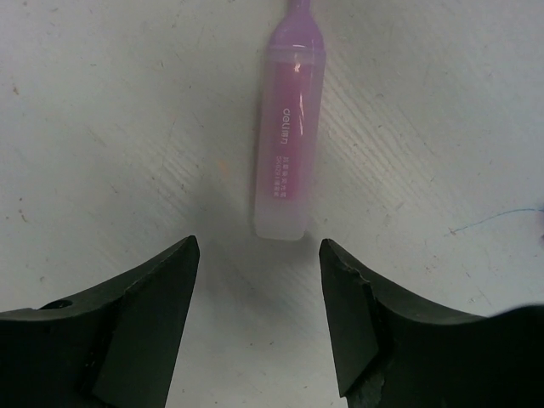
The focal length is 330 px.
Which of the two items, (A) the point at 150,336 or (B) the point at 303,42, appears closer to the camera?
(A) the point at 150,336

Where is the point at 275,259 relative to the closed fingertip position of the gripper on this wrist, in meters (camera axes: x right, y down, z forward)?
(0.008, 0.008, 0.012)

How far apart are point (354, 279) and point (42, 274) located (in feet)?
0.504

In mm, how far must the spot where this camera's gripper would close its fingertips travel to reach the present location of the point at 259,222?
11

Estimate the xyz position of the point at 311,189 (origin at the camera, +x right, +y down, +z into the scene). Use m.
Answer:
(0.018, -0.009, 0.152)

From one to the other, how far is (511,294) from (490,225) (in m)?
0.041

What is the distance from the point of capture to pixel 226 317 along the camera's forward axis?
0.559 feet

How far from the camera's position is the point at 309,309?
0.555 ft

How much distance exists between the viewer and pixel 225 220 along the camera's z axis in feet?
0.511

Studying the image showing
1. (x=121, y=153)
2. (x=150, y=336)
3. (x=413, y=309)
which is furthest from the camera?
(x=121, y=153)

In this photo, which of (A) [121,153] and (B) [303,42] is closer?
(B) [303,42]

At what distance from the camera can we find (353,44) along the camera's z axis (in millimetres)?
135

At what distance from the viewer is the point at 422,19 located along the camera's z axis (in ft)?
0.433

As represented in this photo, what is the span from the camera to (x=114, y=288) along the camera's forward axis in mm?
87

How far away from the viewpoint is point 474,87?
139 millimetres

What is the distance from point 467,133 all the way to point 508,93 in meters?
0.023

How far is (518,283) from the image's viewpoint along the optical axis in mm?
165

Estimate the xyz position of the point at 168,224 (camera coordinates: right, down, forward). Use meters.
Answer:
(-0.049, 0.007, 0.156)

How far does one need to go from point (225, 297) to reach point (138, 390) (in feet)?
0.267

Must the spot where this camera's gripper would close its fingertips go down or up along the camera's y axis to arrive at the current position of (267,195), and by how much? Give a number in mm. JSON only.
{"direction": "up", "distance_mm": 22}

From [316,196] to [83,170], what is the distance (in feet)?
0.348

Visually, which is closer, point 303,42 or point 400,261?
point 303,42

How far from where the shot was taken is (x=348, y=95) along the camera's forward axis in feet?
0.461

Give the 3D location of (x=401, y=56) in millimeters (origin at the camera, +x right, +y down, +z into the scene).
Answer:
(53, -63, 136)

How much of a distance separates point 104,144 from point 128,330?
97 millimetres

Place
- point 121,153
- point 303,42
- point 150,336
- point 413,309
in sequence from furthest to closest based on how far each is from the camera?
point 121,153 > point 303,42 > point 150,336 > point 413,309

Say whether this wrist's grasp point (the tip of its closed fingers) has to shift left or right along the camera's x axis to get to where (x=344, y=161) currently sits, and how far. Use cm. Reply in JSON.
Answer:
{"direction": "right", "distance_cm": 3.9}
